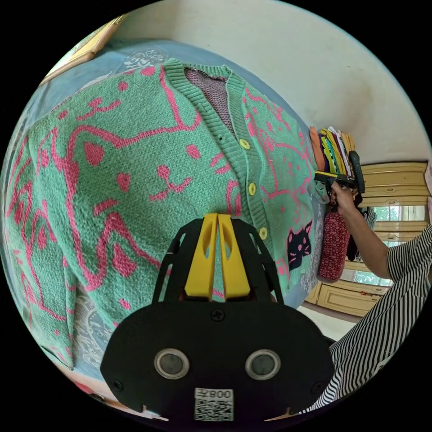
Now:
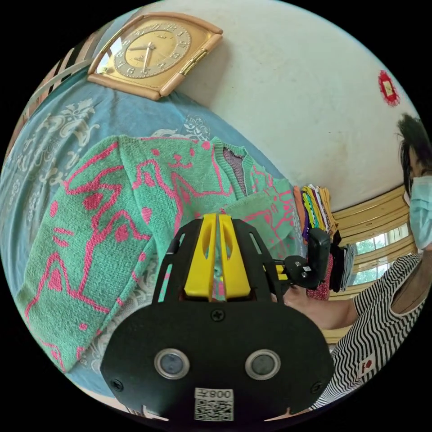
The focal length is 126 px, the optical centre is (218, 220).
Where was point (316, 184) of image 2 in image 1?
[338, 127]
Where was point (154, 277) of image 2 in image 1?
[88, 281]
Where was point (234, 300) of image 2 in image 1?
on the gripper
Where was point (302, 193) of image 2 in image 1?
[321, 136]
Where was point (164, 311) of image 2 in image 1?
on the gripper
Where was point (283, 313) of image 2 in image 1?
on the gripper
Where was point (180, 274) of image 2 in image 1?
on the gripper
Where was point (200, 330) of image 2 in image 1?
on the gripper
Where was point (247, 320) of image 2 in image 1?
on the gripper
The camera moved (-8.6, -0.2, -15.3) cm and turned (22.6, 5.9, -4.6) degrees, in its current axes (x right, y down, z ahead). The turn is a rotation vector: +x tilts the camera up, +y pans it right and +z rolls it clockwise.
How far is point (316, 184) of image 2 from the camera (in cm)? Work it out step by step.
Same point in image 1: (338, 127)
Lens distortion: too large to triangulate
Estimated depth: about 96.0 cm
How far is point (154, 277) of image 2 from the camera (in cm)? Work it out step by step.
Same point in image 1: (88, 281)
Lens distortion: too large to triangulate
Estimated depth: about 20.2 cm
